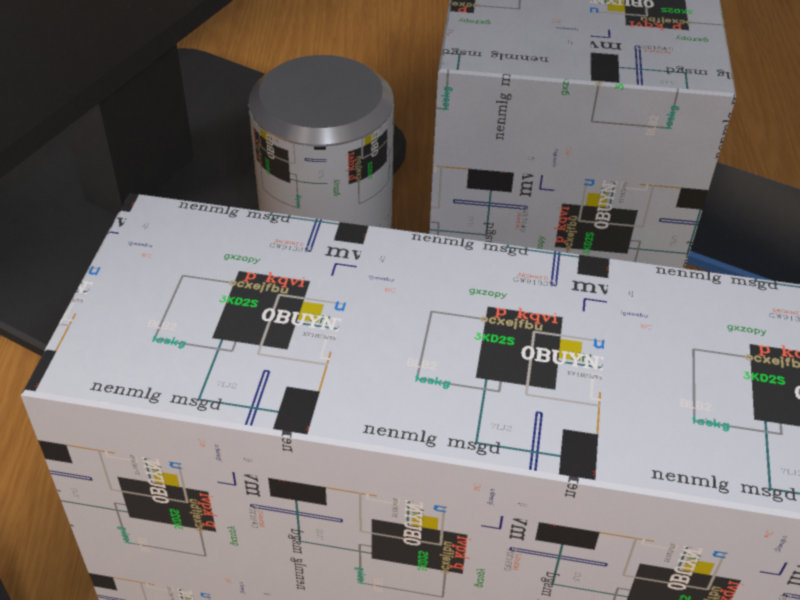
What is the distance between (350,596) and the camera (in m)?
0.24

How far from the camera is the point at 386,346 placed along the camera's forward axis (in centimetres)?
21.3

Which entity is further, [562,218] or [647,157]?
[562,218]

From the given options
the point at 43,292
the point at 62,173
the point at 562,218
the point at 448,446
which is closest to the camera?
the point at 448,446

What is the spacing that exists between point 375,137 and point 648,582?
8.45 inches

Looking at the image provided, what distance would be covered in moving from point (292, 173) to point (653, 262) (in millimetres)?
132

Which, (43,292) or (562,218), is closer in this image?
(562,218)

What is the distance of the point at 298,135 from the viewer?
0.38 meters

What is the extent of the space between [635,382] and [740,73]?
479 mm

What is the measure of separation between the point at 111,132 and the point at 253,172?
83 mm

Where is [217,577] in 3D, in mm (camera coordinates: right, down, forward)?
(-41, 63, 243)

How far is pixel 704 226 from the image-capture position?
1.739 feet

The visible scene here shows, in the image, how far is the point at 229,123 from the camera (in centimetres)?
57.7

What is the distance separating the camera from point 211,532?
0.749 feet

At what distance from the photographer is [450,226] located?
37.5cm

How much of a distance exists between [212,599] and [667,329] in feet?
0.40

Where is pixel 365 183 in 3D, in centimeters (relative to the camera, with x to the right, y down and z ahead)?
(-1.3, -4.3, 39.5)

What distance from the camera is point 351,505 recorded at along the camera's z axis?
0.692 feet

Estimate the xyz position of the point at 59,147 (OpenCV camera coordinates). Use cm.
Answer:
(-17.8, -8.0, 56.0)

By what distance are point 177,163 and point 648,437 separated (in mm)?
393

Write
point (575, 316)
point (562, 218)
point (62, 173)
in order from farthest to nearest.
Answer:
point (62, 173) → point (562, 218) → point (575, 316)

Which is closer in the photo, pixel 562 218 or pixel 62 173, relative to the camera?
pixel 562 218

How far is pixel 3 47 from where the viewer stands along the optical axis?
39.8cm
